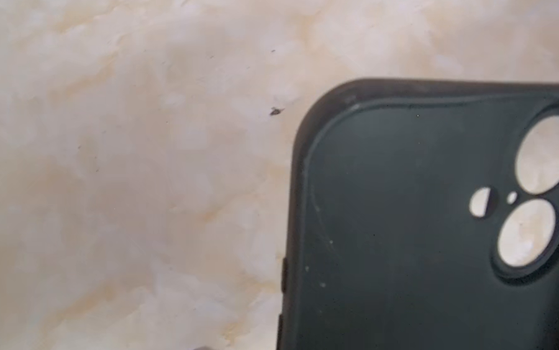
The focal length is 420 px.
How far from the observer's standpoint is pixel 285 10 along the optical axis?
0.336 m

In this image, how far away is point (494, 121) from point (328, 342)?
0.179 feet

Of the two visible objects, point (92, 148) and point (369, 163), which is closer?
point (369, 163)

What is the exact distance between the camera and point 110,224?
0.277 m

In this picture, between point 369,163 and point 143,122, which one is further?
point 143,122

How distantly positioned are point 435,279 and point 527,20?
13.09 inches

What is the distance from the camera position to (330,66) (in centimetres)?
32.2

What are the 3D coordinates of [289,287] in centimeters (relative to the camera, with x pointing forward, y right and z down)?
(8.2, 0.2, 2.1)

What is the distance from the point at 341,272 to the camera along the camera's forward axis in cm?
8.6

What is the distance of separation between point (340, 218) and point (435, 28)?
30.2 cm

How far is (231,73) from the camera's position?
31.6 centimetres

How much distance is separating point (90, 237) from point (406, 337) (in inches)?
9.29

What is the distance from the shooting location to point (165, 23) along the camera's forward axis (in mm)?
326

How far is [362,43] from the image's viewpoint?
0.330 meters

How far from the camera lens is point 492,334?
0.333 ft

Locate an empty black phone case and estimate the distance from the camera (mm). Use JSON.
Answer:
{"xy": [430, 319], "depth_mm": 95}

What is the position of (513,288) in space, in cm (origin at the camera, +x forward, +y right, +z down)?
(9.9, 5.5, 2.5)

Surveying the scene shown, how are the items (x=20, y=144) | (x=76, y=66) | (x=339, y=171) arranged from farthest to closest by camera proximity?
(x=76, y=66)
(x=20, y=144)
(x=339, y=171)
